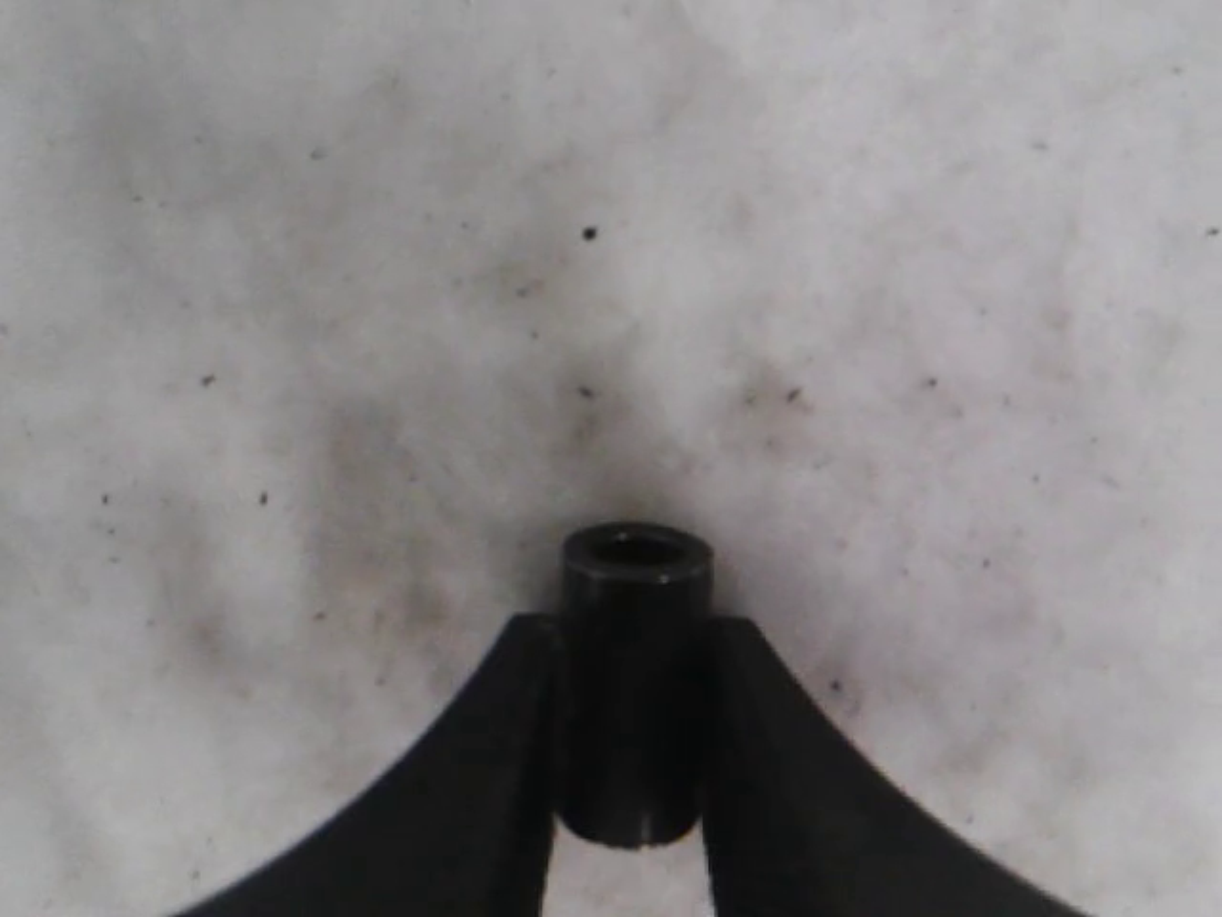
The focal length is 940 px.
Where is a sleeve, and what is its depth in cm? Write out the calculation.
Pixel: (634, 698)
Endpoints: (635, 522), (635, 847)
Size in the image = 847 - 522 = 325 px
True size ≈ 3.7 cm
Depth = focal length * true size / size in the image = 940 * 3.7 / 325 = 10.7 cm
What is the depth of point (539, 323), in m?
0.118
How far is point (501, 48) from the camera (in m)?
0.113
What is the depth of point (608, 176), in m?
0.115
